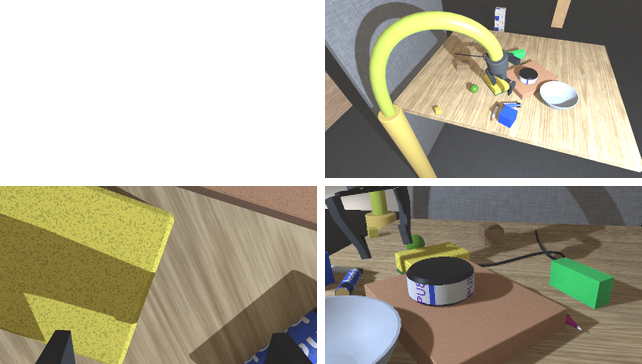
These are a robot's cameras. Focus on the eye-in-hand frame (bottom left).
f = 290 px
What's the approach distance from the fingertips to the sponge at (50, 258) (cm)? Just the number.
2.3

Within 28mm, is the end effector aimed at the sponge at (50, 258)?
Nope.

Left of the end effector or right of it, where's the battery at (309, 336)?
right

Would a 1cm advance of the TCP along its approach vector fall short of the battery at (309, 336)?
Yep.

